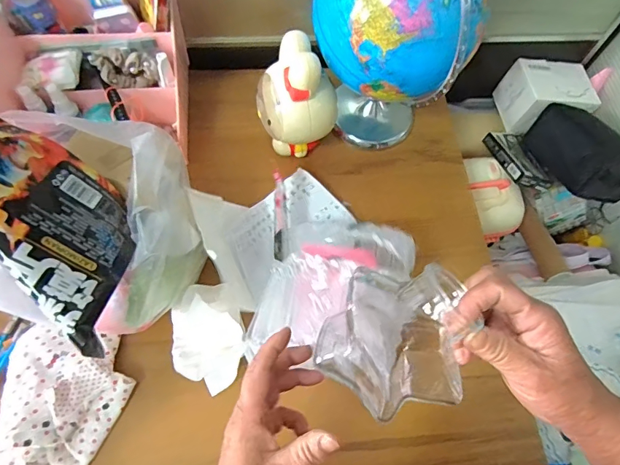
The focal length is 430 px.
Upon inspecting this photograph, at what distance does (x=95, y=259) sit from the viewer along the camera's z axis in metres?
0.410

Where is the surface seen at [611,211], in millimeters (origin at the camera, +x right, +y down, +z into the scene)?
(614, -42, 866)

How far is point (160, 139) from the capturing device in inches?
18.99

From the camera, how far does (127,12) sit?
612 mm

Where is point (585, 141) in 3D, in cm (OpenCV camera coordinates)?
(48.1, -16.0, 74.3)

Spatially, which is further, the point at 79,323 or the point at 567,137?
the point at 567,137

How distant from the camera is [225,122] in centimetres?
70.2

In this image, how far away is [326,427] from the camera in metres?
0.529

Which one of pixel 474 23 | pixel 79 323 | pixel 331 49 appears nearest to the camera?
pixel 79 323

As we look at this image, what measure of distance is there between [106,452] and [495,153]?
2.654ft

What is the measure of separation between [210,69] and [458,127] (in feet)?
1.673

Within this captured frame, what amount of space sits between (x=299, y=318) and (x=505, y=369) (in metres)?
0.245

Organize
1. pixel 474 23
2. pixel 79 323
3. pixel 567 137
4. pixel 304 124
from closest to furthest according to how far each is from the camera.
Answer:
pixel 79 323
pixel 474 23
pixel 304 124
pixel 567 137

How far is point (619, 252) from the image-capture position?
847 mm

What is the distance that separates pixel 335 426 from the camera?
20.93 inches

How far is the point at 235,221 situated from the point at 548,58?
2.342 feet

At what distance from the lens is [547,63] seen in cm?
84.9

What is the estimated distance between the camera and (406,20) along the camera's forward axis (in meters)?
0.467

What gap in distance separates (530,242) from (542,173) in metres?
0.135

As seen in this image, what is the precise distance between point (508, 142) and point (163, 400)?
2.535 feet

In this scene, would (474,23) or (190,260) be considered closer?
(474,23)

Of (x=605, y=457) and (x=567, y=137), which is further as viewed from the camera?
(x=567, y=137)

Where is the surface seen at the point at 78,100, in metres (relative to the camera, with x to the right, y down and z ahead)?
(-0.333, -0.191, 0.612)
